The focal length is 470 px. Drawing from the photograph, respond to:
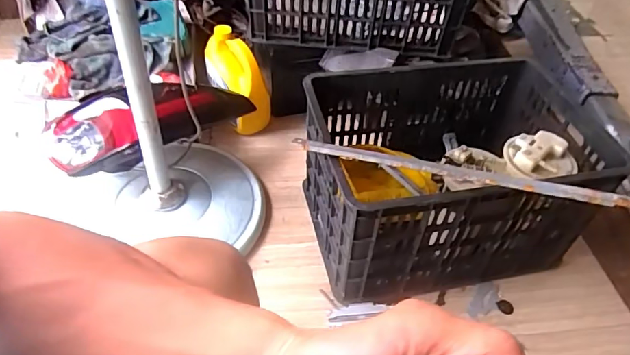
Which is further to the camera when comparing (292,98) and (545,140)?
(292,98)

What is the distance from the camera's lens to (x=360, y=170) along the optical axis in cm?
103.9

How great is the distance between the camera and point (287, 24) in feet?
3.402

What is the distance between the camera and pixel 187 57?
3.618 ft

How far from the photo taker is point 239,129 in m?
1.146

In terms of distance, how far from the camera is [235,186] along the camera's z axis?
0.984 m

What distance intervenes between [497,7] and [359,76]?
1.030m

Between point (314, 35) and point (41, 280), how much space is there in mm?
891

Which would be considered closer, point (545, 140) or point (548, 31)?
point (545, 140)

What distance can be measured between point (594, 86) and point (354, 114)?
72.1 cm

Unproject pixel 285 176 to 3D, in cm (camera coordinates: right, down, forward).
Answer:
(-6.6, -0.2, 106.3)

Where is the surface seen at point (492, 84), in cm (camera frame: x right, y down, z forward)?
(37.6, -19.6, 98.4)

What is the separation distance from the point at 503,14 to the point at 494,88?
72.2cm

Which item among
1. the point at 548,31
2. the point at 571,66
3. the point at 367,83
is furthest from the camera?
the point at 548,31

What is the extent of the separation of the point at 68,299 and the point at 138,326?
46 mm

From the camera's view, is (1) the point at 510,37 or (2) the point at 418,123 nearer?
(2) the point at 418,123

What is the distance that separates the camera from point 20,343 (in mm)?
257

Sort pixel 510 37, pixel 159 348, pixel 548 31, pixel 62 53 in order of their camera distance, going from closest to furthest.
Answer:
pixel 159 348
pixel 62 53
pixel 548 31
pixel 510 37

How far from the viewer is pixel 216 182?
0.990m

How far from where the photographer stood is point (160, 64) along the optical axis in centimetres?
106.8

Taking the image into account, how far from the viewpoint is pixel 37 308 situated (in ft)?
0.835

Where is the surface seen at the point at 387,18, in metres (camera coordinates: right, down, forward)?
(0.161, -0.349, 1.034)

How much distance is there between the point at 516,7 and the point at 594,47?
357 mm
